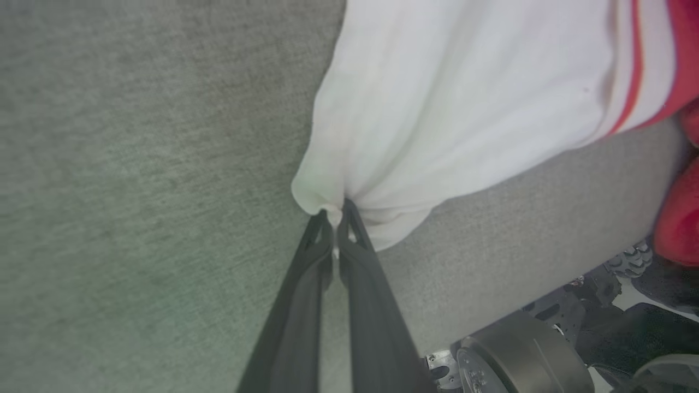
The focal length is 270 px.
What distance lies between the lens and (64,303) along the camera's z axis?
0.287ft

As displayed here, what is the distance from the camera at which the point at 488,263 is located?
4.74 inches

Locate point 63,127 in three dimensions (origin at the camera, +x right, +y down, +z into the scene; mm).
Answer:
(-80, -17, 71)

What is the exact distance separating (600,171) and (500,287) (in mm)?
70

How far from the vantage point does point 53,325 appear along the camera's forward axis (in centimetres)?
8.9

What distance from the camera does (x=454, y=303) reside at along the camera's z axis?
12.6cm

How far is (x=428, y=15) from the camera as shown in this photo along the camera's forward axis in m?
0.078

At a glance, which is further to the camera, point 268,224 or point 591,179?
point 591,179

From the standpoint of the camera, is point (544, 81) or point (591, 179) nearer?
point (544, 81)

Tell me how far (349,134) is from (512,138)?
0.205 ft

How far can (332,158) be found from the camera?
0.089 m

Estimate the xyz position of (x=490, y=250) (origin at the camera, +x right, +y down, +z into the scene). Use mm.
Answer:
(64, 28, 118)

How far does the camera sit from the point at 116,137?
74 mm

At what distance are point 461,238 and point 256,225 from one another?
82 millimetres

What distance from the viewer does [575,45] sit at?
91 mm

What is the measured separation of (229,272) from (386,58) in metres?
0.090

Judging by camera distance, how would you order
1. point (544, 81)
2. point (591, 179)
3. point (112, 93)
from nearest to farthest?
point (112, 93) < point (544, 81) < point (591, 179)

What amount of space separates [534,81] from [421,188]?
0.055 meters

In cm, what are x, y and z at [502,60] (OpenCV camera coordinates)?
(5.2, -4.3, 8.8)

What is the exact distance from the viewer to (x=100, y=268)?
8.6cm

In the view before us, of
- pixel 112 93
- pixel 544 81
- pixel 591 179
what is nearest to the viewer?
pixel 112 93

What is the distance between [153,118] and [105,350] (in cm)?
9.3

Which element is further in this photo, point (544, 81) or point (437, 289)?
point (437, 289)
